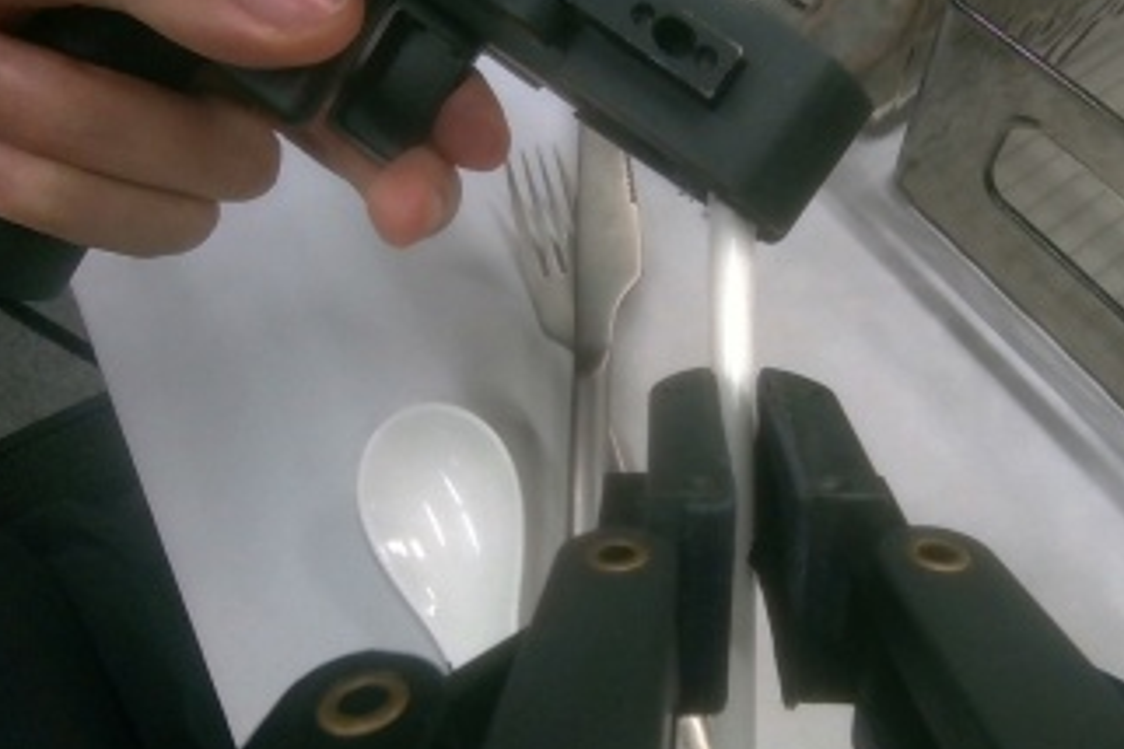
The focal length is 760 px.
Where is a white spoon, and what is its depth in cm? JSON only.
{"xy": [439, 481], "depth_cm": 20.8}
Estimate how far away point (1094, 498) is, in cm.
21.3
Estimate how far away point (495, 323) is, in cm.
24.5
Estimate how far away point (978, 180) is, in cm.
21.8
